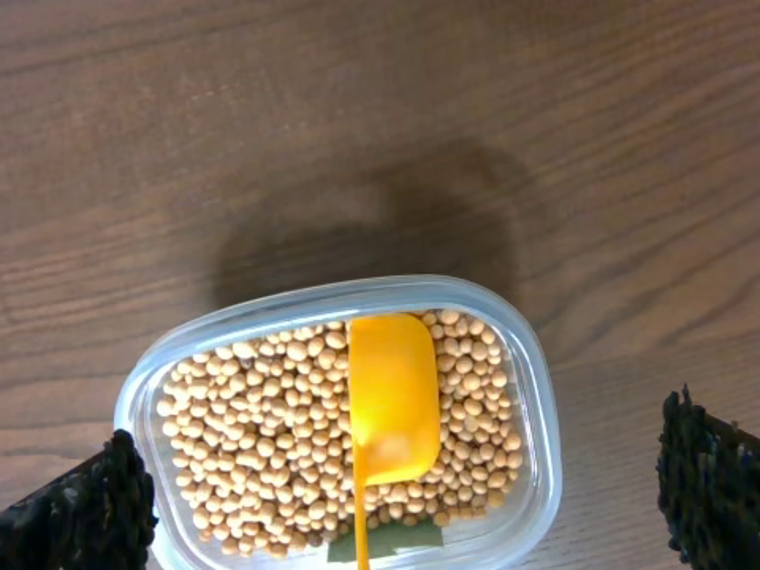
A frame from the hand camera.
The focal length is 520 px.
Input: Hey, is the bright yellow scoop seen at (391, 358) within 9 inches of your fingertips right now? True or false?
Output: True
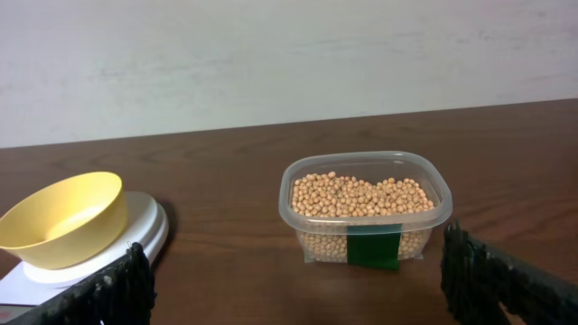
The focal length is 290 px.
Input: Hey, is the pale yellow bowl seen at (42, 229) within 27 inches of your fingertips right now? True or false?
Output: True
